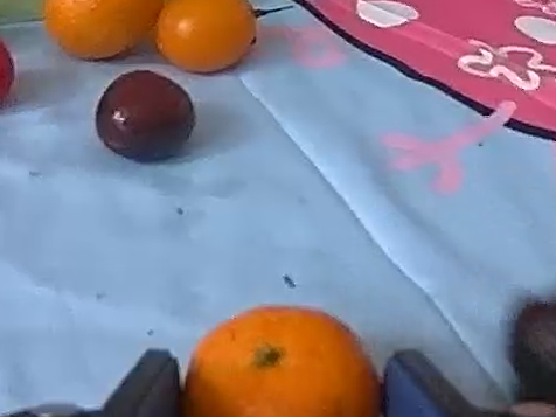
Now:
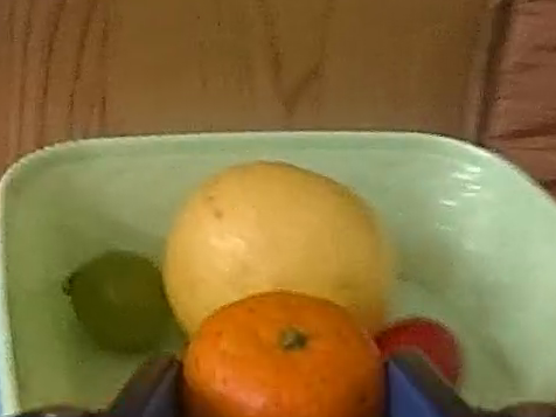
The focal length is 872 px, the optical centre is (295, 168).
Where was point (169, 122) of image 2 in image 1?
out of view
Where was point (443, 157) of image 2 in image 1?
out of view
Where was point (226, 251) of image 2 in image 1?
out of view
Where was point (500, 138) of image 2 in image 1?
out of view
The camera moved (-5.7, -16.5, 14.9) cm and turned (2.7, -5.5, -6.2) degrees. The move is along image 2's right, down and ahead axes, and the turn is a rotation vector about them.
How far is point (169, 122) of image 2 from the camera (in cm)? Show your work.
In image 1: out of view, so can't triangulate
Depth by eye ≈ 35.7 cm
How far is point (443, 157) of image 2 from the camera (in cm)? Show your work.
In image 1: out of view, so can't triangulate
Depth by eye ≈ 30.7 cm
